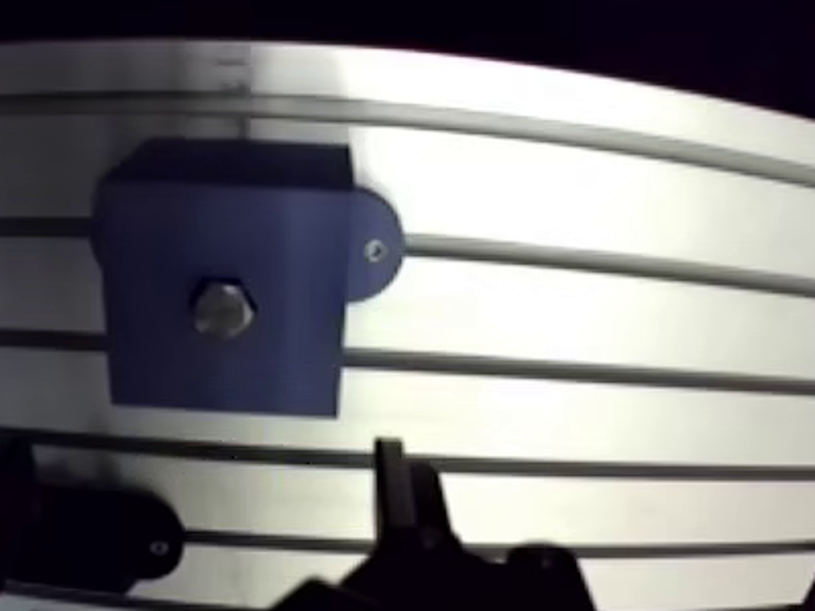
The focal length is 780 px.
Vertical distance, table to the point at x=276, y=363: 3 inches
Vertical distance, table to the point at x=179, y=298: 3 inches
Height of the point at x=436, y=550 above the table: 8 inches
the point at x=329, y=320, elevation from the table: 3 inches
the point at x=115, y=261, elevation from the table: 3 inches
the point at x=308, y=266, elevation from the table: 3 inches
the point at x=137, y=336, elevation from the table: 3 inches
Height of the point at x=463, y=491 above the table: 0 inches
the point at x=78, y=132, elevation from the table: 0 inches
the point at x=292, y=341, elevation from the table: 3 inches
